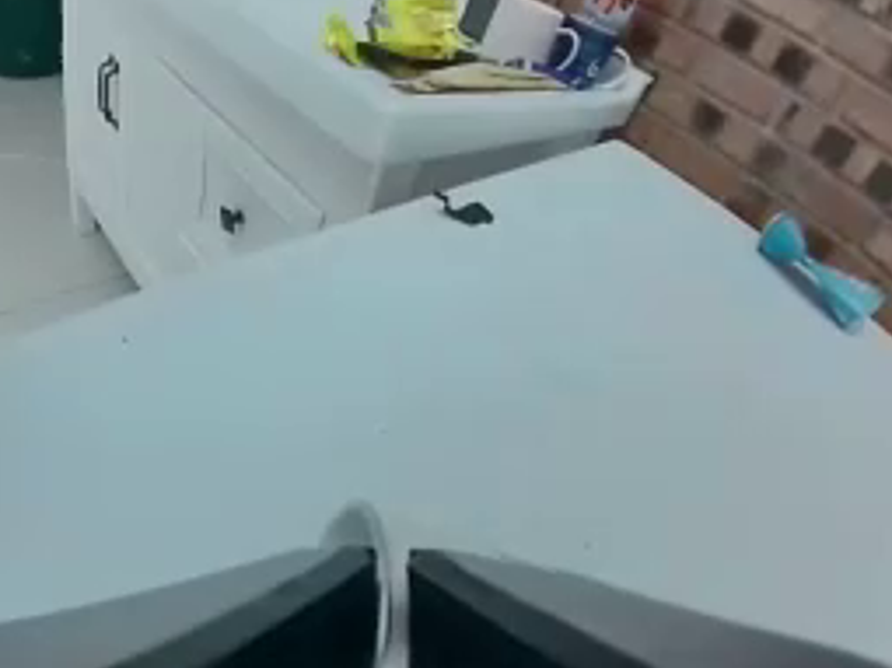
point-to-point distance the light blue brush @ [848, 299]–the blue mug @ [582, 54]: 404 millimetres.
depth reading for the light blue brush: 429 millimetres.
